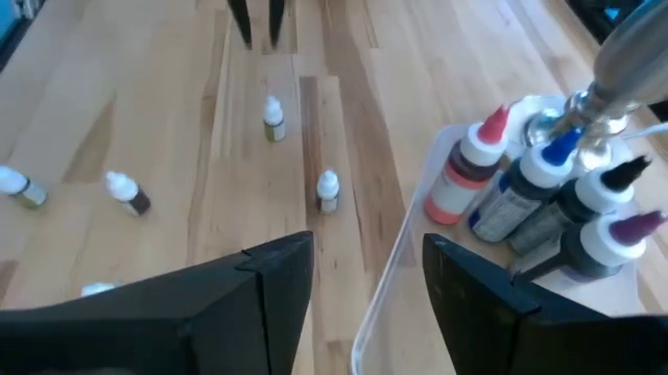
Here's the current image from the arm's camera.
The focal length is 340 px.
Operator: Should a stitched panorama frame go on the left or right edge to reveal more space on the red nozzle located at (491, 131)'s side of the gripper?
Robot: Right
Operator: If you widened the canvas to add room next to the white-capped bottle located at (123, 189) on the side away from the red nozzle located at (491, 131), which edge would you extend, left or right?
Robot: Left
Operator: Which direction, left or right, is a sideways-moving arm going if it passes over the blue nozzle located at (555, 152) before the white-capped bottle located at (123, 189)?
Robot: Left
